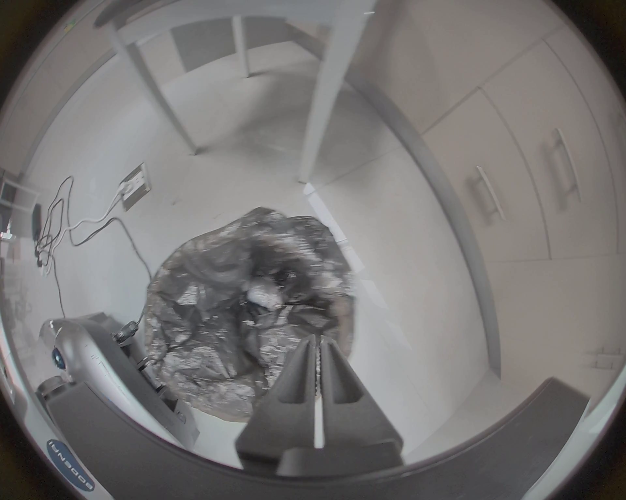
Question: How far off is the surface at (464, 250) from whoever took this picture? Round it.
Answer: 20 inches, roughly.

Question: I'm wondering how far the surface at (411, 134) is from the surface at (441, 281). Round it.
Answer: The distance is about 20 inches.

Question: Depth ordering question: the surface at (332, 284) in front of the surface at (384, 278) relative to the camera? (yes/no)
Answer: yes

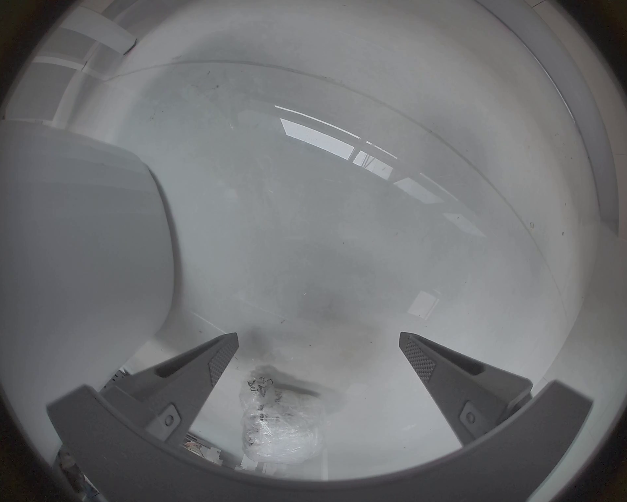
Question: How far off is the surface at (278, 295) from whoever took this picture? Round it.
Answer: 4 inches, roughly.

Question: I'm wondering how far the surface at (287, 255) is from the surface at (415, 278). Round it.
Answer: The distance is about 4 inches.

